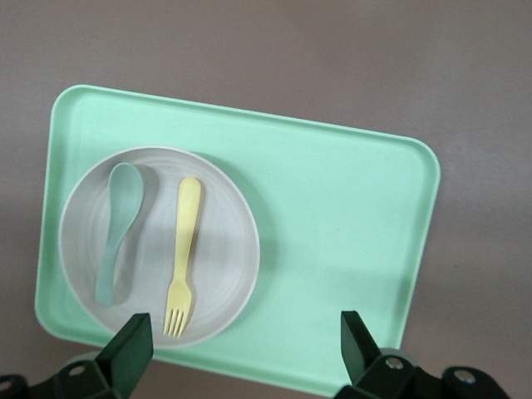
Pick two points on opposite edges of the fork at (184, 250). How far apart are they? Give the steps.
Real size ≈ 16.3 cm
Edges: (175, 337), (192, 177)
Apparent size = √((192 - 175)² + (337 - 177)²) = 161 px
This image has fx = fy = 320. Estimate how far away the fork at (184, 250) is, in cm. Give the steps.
Depth = focal length · real size / apparent size = 320 · 16.3 / 161 = 32.4 cm
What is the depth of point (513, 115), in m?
0.29
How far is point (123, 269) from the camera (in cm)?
33.2
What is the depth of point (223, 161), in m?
0.32
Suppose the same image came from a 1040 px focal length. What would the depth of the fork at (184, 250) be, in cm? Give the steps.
Depth = focal length · real size / apparent size = 1040 · 16.3 / 161 = 105.3 cm
